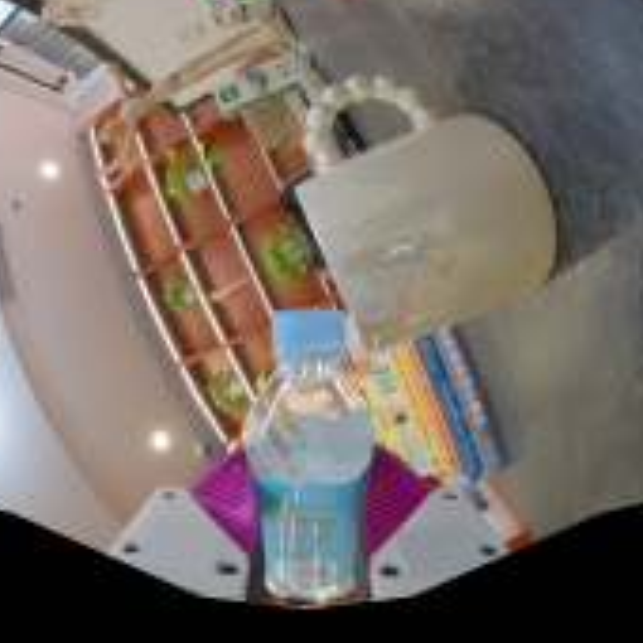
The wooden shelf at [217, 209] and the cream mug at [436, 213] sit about 2.53 metres from each other.
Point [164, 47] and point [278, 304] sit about 1.99 metres from each other.
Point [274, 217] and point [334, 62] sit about 2.21 metres from each other.
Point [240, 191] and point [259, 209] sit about 0.29 metres from each other.
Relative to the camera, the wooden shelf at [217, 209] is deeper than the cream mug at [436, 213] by 2.24 metres.
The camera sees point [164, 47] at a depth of 0.69 metres.
